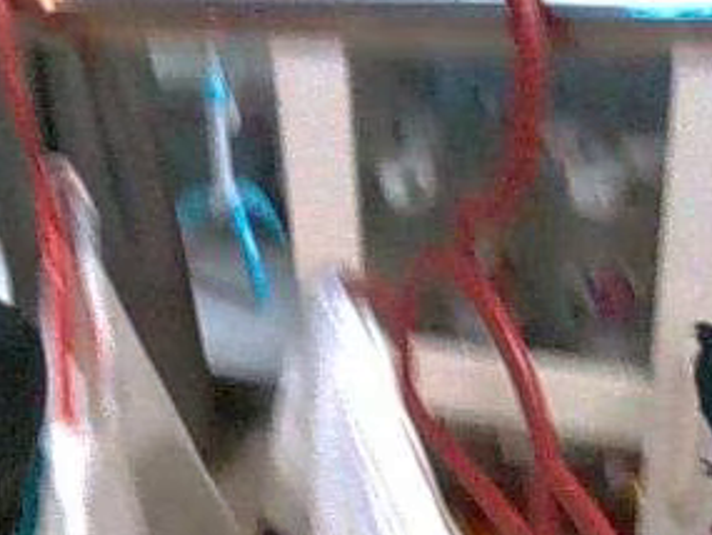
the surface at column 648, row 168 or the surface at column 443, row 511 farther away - The surface at column 648, row 168.
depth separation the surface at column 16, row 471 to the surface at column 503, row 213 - 13.5 cm.
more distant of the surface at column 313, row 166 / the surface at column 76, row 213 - The surface at column 313, row 166.
